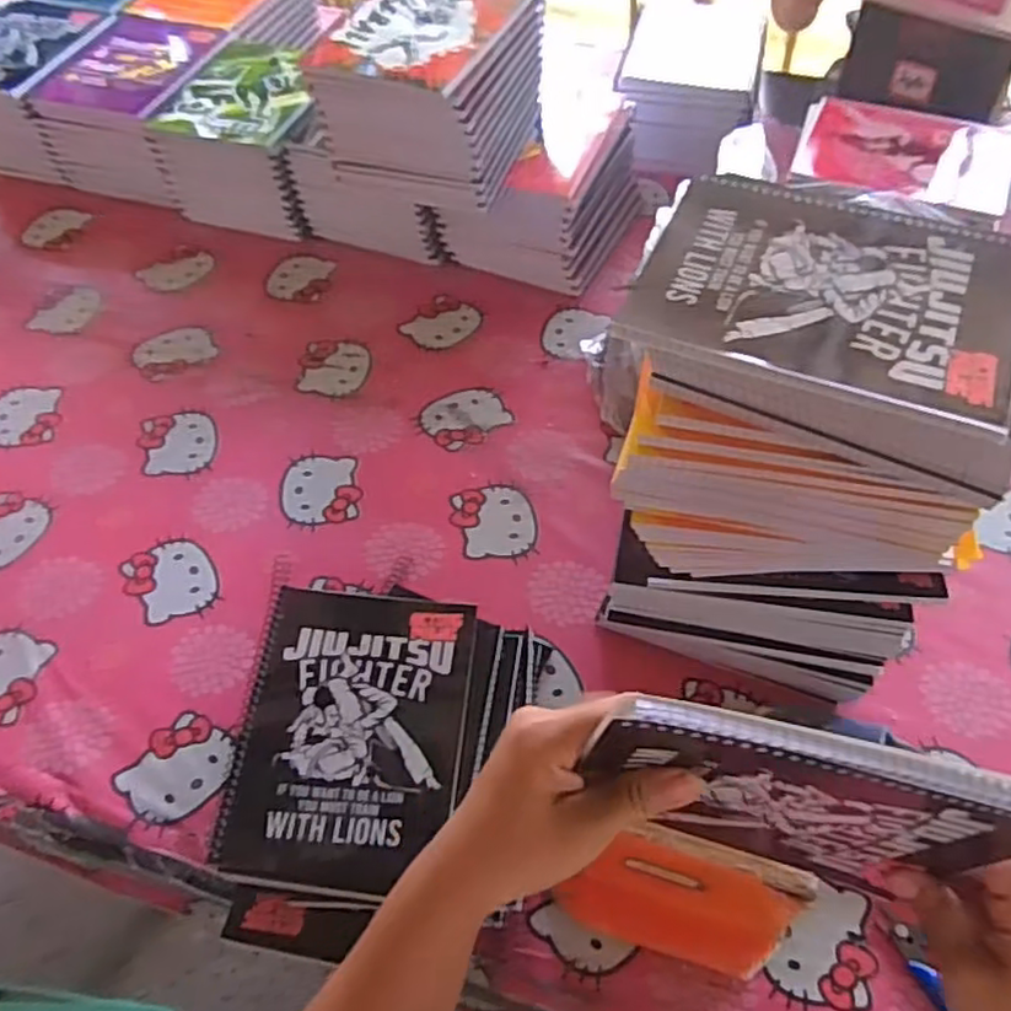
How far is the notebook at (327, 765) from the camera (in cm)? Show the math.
Edges: (367, 595), (323, 897)
Physical span ≈ 20.7 cm
Apparent span = sqrt((367 - 323)^2 + (897 - 595)^2) = 305 px
Focal length ≈ 800 px
Depth = focal length * physical span / apparent span = 800 * 20.7 / 305 = 54.3 cm
